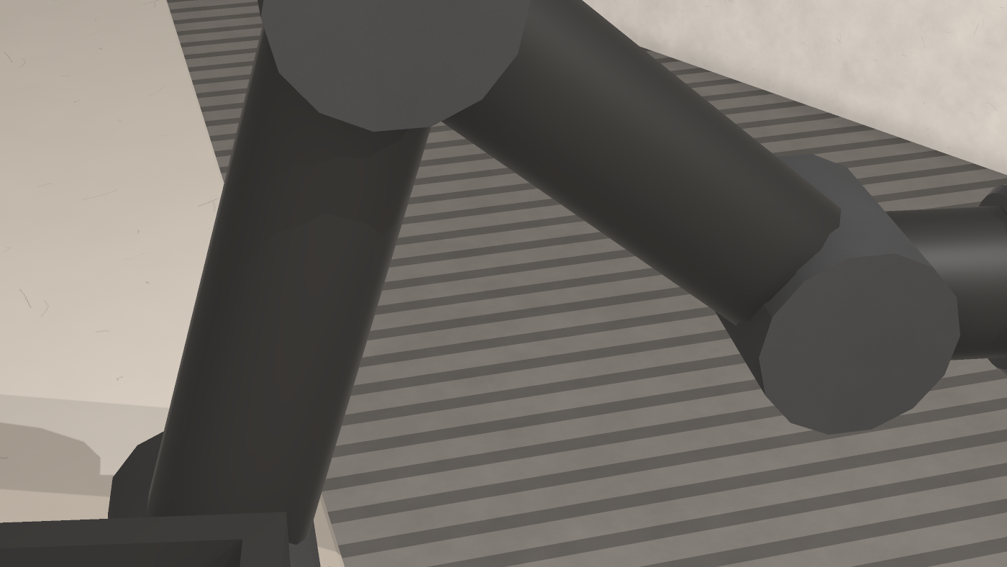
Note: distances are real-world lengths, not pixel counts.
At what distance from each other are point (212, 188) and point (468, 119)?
23.26 inches

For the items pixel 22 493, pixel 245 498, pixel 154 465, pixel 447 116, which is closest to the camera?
pixel 447 116

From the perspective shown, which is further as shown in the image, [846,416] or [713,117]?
[846,416]

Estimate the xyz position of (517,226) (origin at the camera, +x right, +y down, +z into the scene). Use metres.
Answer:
(0.020, -0.081, 2.331)

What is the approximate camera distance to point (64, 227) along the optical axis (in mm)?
1032

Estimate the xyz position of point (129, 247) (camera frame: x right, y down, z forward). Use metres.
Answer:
(-0.230, -0.022, 1.009)

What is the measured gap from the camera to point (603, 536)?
1.73m

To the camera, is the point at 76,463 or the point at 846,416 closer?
the point at 846,416

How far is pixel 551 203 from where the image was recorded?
2392 mm

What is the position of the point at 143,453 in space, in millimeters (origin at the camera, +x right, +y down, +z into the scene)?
(-134, 64, 614)

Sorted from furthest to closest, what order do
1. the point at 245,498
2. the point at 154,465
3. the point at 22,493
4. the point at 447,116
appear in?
the point at 22,493, the point at 154,465, the point at 245,498, the point at 447,116

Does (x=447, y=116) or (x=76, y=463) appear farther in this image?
(x=76, y=463)

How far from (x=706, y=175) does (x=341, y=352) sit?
0.445ft

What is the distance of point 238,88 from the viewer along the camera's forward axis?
2.75 m

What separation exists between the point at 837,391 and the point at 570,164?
14.7 cm

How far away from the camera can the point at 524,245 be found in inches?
89.80

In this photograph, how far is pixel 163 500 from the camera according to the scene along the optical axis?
0.57 meters

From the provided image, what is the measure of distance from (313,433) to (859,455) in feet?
4.56

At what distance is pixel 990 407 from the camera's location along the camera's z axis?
1940mm

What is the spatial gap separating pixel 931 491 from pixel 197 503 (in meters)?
1.37

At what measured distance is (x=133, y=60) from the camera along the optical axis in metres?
1.27

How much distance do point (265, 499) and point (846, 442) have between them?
1.41 meters

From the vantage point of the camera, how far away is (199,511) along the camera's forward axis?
0.56 m
